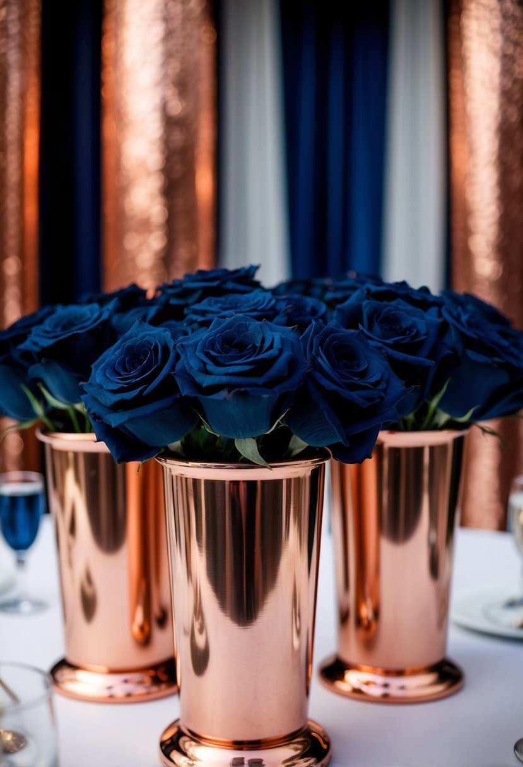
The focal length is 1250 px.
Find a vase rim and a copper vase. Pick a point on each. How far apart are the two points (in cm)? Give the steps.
Vase rim: at (244, 468), depth ≈ 75.9 cm
Copper vase: at (397, 569), depth ≈ 90.0 cm
Offset across the image ≈ 13.6 cm
Depth offset = 90.0 - 75.9 = 14.1 cm
Straight-line distance = √(offset across the image² + depth offset²) = √(13.6² + 14.1²) = 19.6 cm
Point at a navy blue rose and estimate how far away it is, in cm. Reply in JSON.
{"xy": [137, 395], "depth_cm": 74.1}
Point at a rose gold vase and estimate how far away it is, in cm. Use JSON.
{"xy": [110, 573], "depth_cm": 90.1}
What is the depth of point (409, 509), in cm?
89.7
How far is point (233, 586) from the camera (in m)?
0.776
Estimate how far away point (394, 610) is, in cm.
90.1
